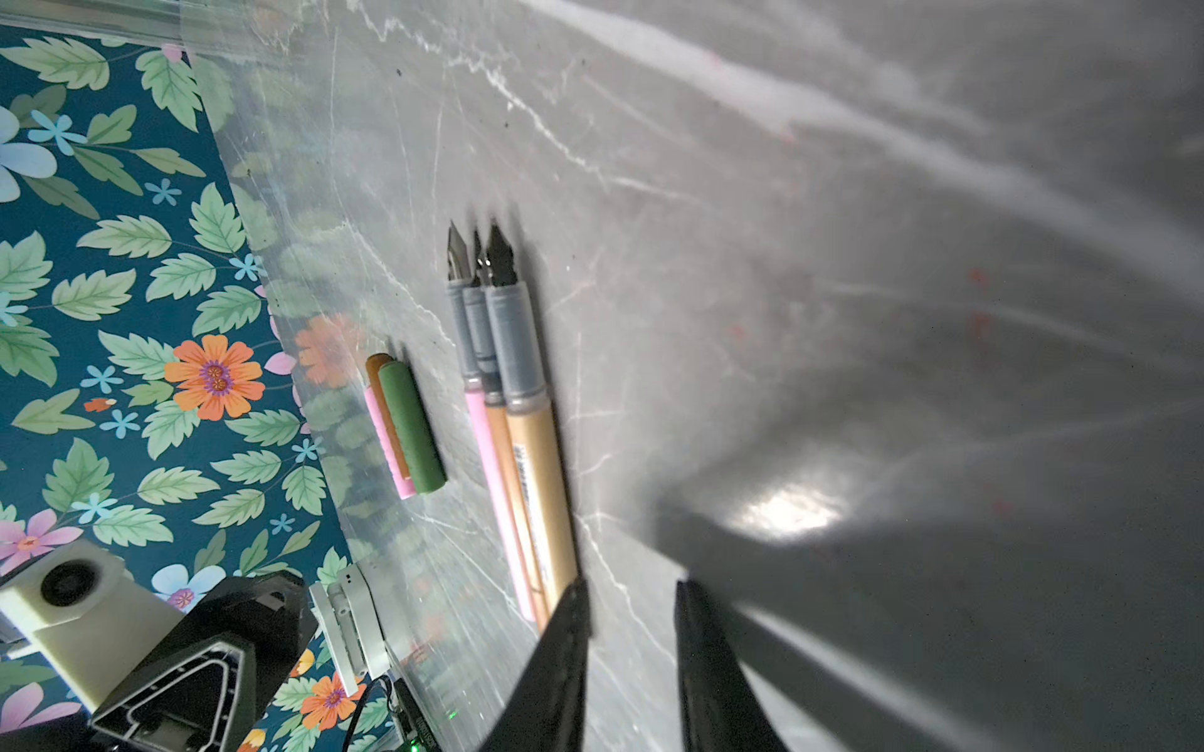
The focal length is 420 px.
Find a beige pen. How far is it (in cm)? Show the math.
Position in the image: (524, 387)
Edge pixels: (506, 420), (551, 412)
Size in pixels = sqrt((551 - 506)^2 + (420 - 412)^2) = 46 px
Real size ≈ 1.2 cm
Depth = focal length * real size / size in pixels = 420 * 1.2 / 46 = 11.0 cm
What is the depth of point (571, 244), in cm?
9.3
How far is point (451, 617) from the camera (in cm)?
26.7
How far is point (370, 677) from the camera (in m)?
0.580
